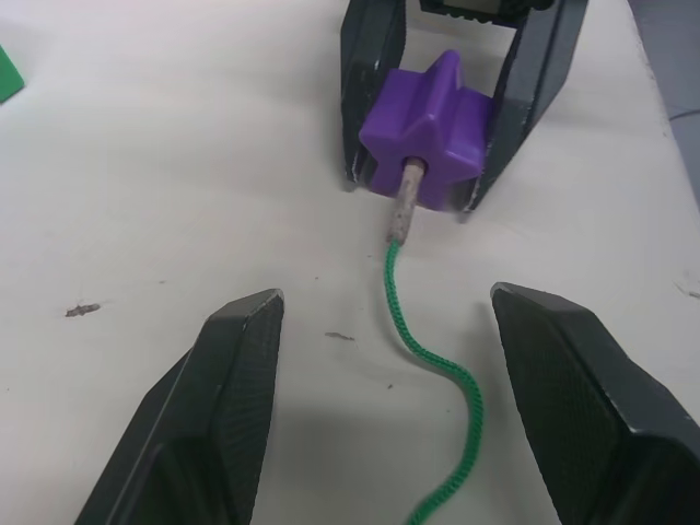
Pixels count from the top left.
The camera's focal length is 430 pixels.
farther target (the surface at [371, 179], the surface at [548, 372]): surface at [371, 179]
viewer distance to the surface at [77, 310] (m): 0.106
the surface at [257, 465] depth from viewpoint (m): 0.074
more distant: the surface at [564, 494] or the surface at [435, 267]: surface at [435, 267]
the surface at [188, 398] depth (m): 0.061
